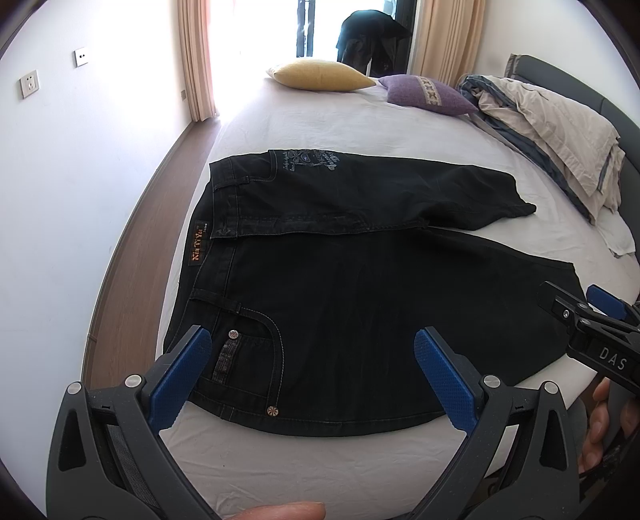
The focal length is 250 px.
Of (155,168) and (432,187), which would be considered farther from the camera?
(155,168)

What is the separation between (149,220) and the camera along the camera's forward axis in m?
1.16

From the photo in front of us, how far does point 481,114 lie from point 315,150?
1.06 m

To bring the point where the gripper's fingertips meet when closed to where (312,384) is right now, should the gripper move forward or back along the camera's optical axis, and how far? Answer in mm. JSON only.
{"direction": "forward", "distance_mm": 50}

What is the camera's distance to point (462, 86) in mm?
842

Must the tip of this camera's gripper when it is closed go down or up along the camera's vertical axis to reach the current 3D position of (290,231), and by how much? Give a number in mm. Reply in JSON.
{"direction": "up", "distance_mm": 70}

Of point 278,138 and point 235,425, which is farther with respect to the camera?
point 278,138

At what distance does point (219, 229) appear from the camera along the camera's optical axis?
0.26m

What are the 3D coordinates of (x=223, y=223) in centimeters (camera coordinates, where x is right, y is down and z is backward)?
(-10.6, -4.4, -26.7)

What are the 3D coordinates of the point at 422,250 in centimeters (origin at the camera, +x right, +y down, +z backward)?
(13.0, -1.4, -28.0)

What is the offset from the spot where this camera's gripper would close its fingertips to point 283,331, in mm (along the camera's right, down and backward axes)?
(-28, 26, -76)

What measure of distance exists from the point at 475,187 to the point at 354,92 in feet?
2.35

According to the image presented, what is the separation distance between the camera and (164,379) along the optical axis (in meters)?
0.06

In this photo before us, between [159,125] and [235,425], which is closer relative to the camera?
[235,425]

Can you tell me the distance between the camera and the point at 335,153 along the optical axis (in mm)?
412

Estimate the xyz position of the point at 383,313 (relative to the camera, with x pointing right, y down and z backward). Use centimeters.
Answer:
(6.6, 5.0, -22.9)

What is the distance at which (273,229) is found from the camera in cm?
27.5

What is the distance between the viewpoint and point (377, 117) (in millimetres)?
620

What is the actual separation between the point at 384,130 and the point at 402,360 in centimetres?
55.5

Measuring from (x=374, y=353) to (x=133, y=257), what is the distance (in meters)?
1.28

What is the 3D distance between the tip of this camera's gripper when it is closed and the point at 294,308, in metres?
0.09

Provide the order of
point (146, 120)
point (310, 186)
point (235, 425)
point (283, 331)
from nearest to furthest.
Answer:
point (235, 425)
point (283, 331)
point (310, 186)
point (146, 120)

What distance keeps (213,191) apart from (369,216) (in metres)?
0.20

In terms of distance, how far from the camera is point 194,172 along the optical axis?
55.41 inches

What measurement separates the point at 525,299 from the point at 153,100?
6.231ft

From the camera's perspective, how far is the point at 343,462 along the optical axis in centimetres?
13.6

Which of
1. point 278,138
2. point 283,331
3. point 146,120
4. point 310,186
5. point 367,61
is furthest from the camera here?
point 367,61
